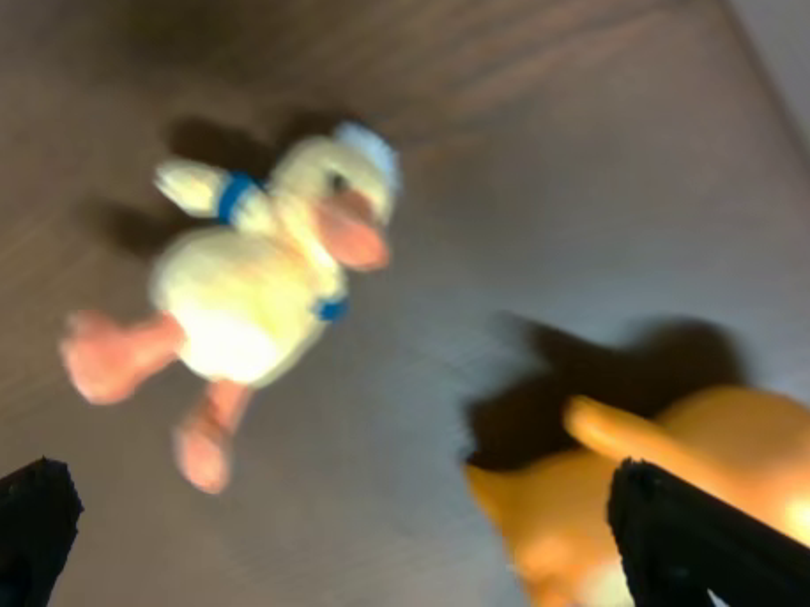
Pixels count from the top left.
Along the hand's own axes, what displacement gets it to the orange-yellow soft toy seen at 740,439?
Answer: right: 15.6 cm / down: 7.6 cm / forward: 10.1 cm
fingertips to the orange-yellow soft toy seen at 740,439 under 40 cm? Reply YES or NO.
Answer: YES
